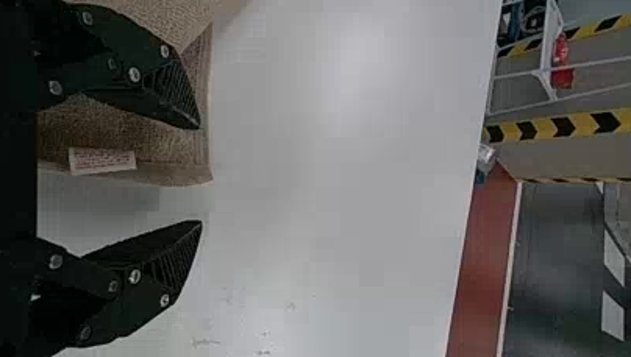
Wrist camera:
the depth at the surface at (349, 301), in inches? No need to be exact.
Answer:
12 in.
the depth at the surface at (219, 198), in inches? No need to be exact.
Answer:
9 in.
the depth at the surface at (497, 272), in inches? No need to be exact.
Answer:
98 in.
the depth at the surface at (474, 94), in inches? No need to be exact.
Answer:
19 in.
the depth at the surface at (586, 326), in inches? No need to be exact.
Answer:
170 in.
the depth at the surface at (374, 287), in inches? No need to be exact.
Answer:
13 in.
